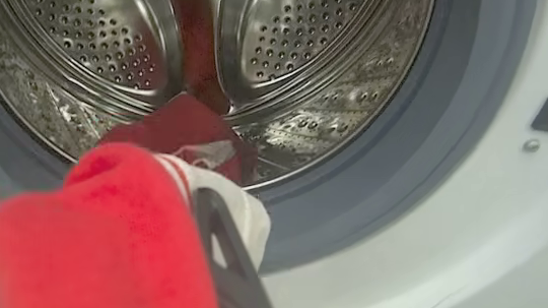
- Is the spot at pixel (531, 285) out past 0.3 m from the camera?
- yes
- Which lies at the greater depth: the spot at pixel (509, 131) or the spot at pixel (190, 94)?
- the spot at pixel (190, 94)
- Tell me: the spot at pixel (88, 1) or the spot at pixel (388, 145), which is nearer the camera?
- the spot at pixel (388, 145)
- How far away from the viewer does the spot at pixel (349, 184) sit? I need it in m.
- roughly 0.364 m
